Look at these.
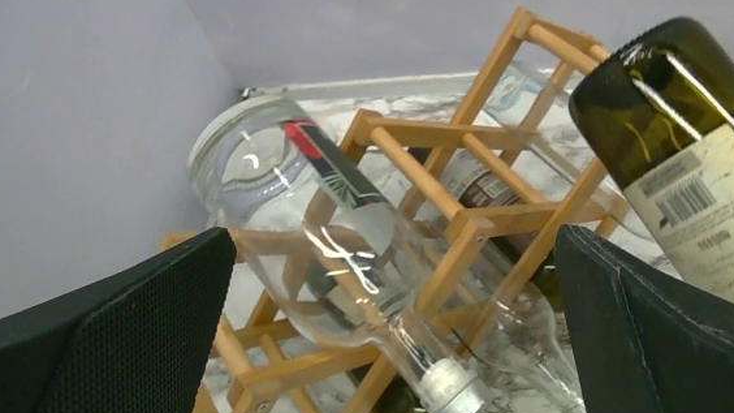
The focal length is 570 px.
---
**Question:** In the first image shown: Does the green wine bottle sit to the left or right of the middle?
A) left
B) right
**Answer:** B)

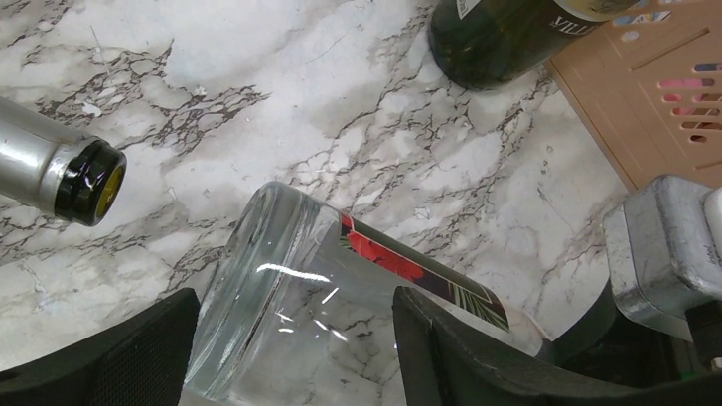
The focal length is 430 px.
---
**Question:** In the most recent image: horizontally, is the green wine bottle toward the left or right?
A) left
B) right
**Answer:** B)

